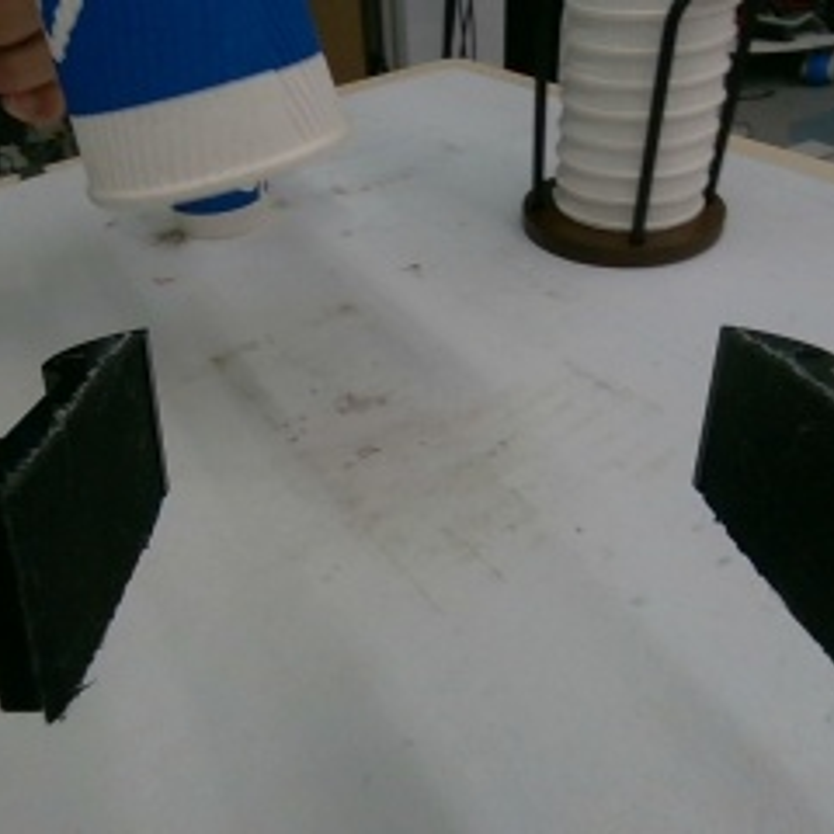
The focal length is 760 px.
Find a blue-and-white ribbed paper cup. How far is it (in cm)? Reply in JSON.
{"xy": [196, 78], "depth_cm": 18.2}
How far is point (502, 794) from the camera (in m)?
0.185
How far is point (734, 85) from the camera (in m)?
0.361
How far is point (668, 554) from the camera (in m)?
0.238
